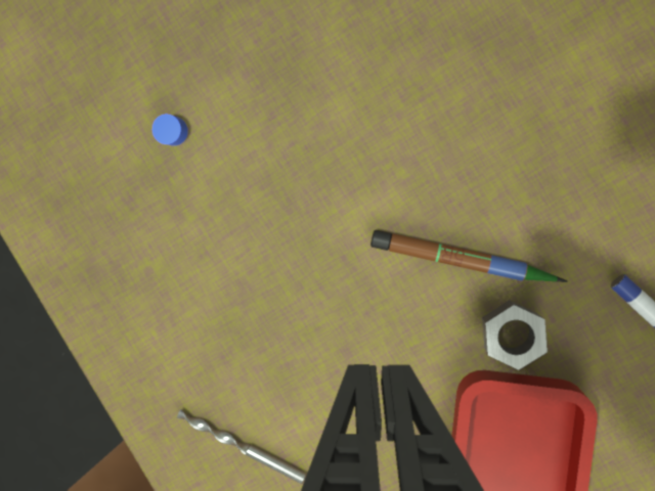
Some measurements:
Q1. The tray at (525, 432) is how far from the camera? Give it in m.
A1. about 0.373 meters

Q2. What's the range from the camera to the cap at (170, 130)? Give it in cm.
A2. about 37.3 centimeters

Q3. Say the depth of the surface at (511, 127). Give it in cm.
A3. about 36.3 centimeters

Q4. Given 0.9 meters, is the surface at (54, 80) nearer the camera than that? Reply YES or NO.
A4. YES

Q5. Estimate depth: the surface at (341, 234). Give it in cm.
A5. about 38.0 centimeters

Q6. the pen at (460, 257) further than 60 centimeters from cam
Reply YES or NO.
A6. NO

